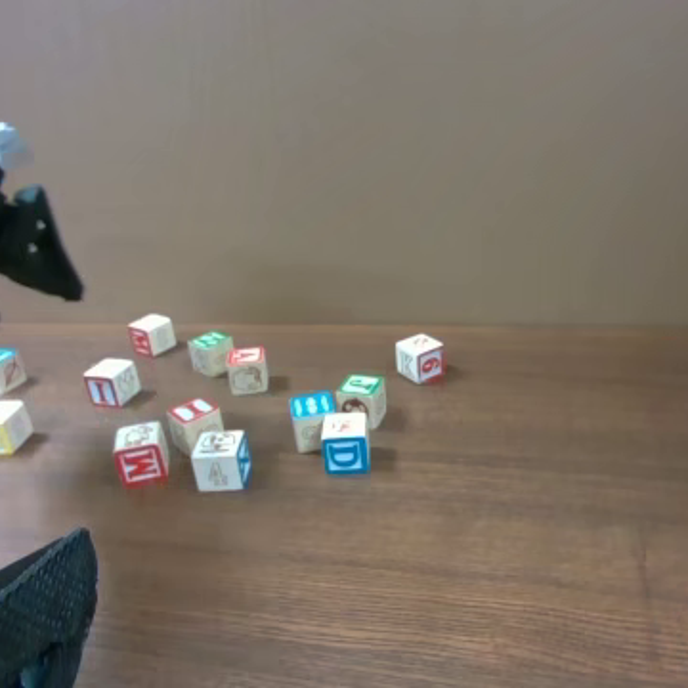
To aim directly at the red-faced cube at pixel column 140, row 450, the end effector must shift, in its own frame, down.
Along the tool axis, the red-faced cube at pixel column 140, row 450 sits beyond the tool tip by 27.1 cm.
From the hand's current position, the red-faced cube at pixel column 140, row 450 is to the left.
